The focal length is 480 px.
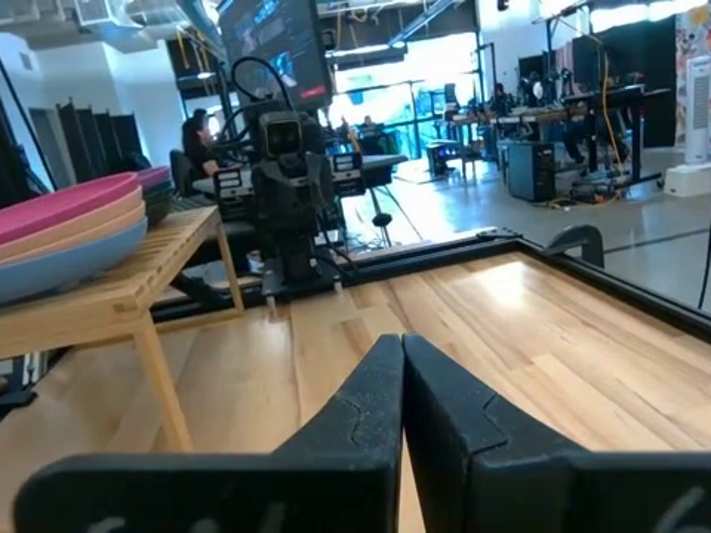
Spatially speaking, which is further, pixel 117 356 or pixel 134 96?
pixel 134 96

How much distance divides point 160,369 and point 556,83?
5326 mm

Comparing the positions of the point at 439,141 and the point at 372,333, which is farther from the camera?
the point at 439,141

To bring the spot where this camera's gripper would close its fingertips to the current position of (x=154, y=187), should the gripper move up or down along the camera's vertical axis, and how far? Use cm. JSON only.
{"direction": "up", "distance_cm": 10.8}

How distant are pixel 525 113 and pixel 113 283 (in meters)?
5.066

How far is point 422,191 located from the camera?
213.26 inches

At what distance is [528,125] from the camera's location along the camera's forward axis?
4.882 meters

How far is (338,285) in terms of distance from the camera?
759 mm

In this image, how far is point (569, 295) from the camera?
0.600 meters

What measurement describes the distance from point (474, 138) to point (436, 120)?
1.895 feet

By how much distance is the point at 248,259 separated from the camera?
1.032m

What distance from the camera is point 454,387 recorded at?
0.077 meters

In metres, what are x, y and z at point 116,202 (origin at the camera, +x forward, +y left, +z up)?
(0.358, 0.178, 0.048)

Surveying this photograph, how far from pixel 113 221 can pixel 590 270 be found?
55.8cm

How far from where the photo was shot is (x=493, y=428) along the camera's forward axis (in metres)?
0.063

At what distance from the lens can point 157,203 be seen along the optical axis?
0.546 meters

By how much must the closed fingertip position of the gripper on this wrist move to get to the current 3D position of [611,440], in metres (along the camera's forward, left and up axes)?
(0.239, -0.177, -0.109)

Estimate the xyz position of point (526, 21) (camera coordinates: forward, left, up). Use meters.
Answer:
(5.094, -1.829, 2.619)

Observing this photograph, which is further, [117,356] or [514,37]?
[514,37]

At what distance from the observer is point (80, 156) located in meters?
4.300

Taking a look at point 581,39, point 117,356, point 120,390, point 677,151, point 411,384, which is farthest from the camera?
point 677,151

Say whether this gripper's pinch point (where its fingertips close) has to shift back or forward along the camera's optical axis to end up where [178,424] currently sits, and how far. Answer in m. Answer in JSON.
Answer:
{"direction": "forward", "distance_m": 0.244}

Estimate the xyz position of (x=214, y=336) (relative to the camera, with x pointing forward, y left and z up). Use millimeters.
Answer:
(666, 196, -98)

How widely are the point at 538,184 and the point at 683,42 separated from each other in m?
1.991

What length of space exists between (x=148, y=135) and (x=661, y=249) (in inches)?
185.61

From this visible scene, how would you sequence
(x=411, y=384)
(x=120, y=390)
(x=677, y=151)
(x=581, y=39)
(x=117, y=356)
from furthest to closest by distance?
1. (x=677, y=151)
2. (x=581, y=39)
3. (x=117, y=356)
4. (x=120, y=390)
5. (x=411, y=384)

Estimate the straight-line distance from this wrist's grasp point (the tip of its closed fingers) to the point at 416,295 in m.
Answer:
0.589
